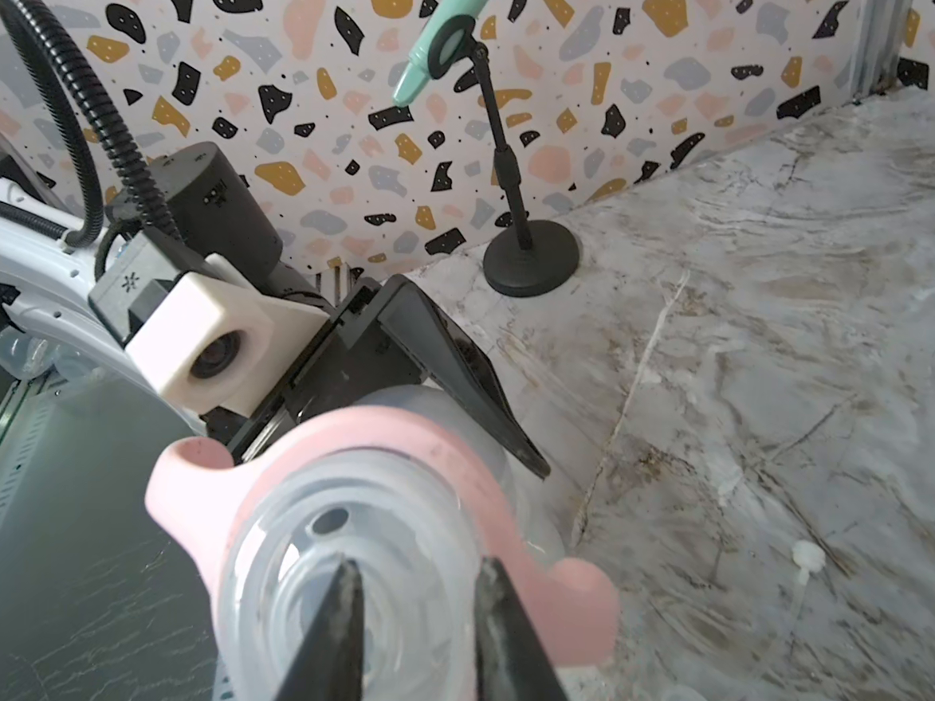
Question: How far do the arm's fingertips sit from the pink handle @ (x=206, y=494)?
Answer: 6.2 centimeters

